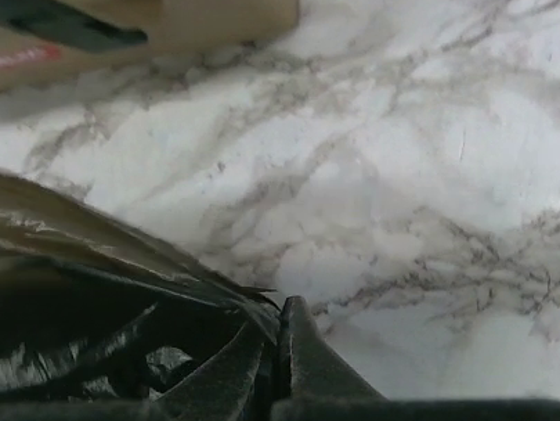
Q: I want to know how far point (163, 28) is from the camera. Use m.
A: roughly 0.367 m
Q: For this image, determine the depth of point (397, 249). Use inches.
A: roughly 13.6 in
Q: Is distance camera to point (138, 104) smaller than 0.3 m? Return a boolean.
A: false
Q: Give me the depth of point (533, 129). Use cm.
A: roughly 31.1 cm
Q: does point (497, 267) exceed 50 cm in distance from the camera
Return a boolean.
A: false
